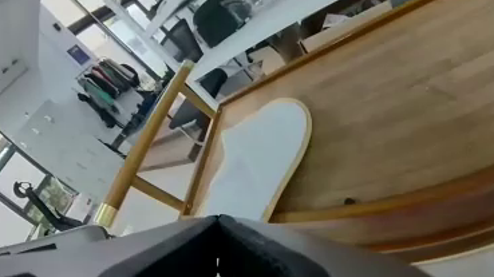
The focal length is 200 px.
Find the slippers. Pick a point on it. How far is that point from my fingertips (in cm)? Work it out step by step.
Where the fingertips would meet: pixel (206, 215), depth ≈ 10.7 cm
Slippers: pixel (264, 145), depth ≈ 24.7 cm
Ahead = object depth - fingertip depth = 24.7 - 10.7 = 14.0 cm
Right of the fingertips ≈ 6.3 cm
Down from the fingertips ≈ -2.2 cm
Total distance = sqrt(ahead^2 + right^2 + down^2) = sqrt(14.0^2 + 6.3^2 + (-2.2)^2) = 15.5 cm
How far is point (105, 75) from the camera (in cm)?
361.7
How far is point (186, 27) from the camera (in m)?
1.465
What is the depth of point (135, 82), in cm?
410.3
